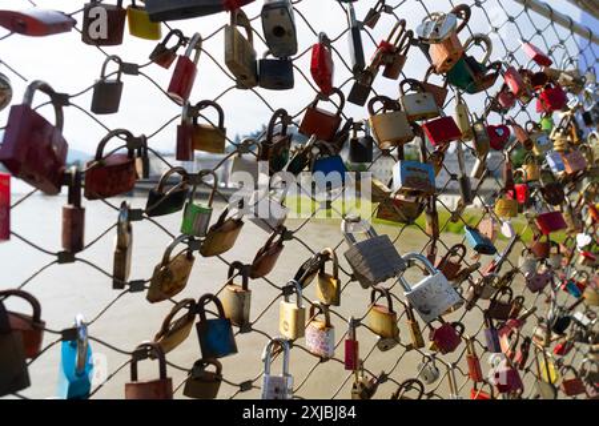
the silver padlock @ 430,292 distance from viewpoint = 75.6 centimeters
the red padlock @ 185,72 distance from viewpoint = 64.9 centimeters
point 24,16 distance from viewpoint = 54.8 centimeters
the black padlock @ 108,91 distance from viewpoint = 62.3 centimeters
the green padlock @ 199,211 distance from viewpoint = 64.6 centimeters
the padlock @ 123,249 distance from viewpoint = 60.2 centimeters
